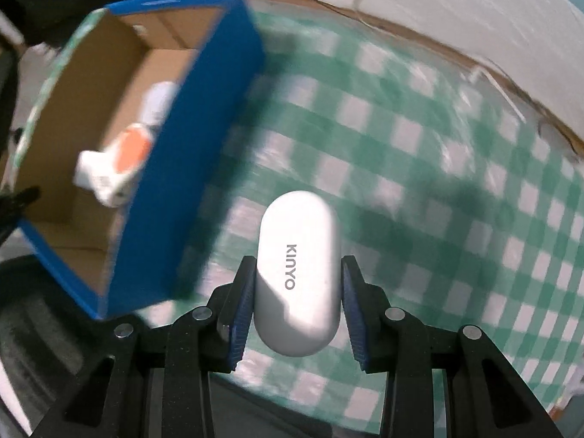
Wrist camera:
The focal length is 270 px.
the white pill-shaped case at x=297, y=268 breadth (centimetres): 3.5
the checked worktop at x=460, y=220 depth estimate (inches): 9.7
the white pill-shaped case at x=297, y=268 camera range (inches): 4.3
